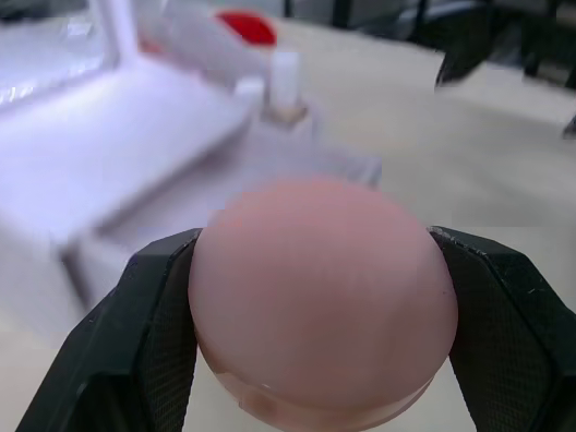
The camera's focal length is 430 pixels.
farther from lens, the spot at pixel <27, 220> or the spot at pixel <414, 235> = spot at pixel <27, 220>
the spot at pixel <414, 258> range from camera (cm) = 9
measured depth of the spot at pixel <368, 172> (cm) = 26
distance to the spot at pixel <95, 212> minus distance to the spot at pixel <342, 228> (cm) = 12
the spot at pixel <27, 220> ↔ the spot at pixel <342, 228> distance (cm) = 18
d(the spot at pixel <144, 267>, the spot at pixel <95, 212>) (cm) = 15
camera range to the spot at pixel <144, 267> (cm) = 8
